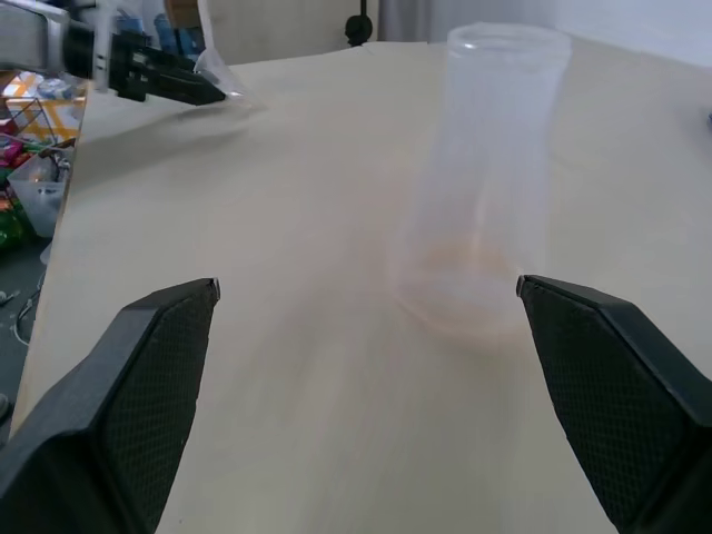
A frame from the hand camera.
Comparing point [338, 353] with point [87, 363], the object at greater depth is point [338, 353].
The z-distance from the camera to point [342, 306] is twenty-three centimetres.
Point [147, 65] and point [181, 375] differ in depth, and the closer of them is point [181, 375].
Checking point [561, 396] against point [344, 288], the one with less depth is point [561, 396].
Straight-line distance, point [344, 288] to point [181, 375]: seventeen centimetres.
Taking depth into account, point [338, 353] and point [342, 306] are three centimetres apart.
